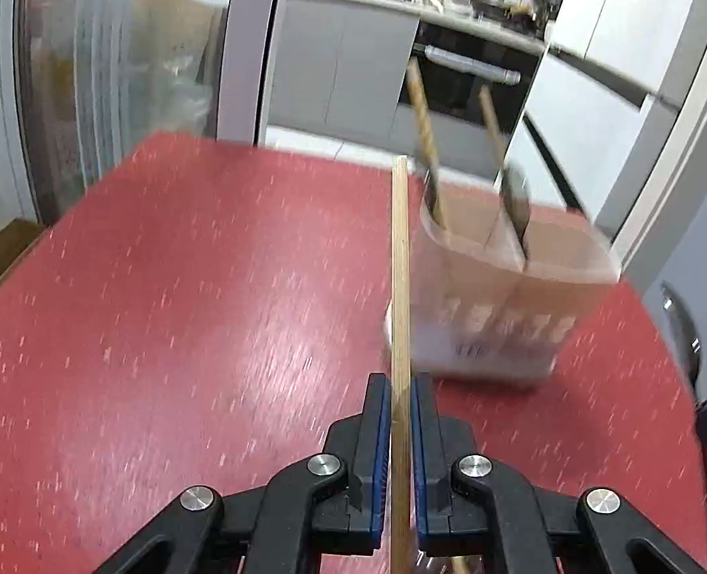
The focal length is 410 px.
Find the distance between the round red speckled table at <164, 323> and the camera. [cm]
32.3 centimeters.
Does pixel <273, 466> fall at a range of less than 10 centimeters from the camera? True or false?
False.
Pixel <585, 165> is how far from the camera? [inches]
29.2 inches.
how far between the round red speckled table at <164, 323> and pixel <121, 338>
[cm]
4.1 centimeters.
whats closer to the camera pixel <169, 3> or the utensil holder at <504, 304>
The utensil holder at <504, 304>.
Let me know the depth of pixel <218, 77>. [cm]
55.5 centimeters.
